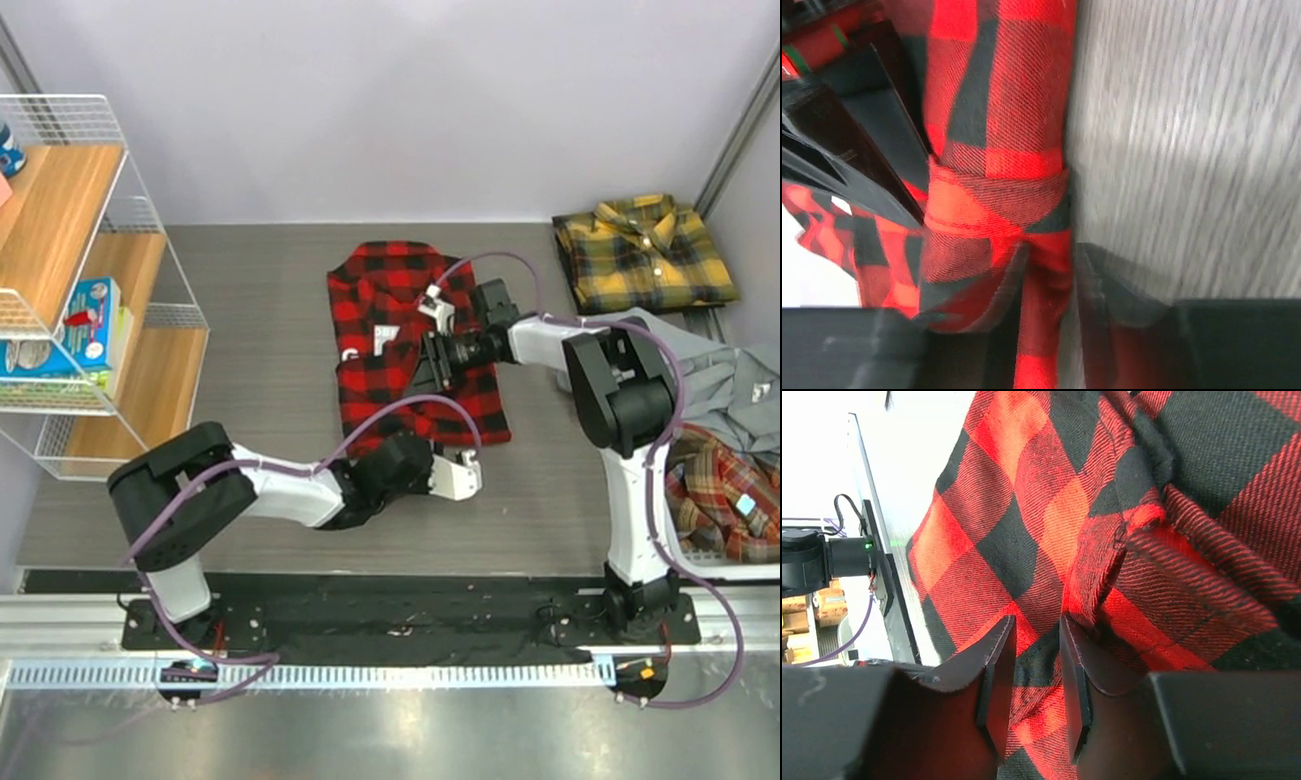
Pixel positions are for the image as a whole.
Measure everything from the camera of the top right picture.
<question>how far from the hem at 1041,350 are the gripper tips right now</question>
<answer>4.2cm</answer>
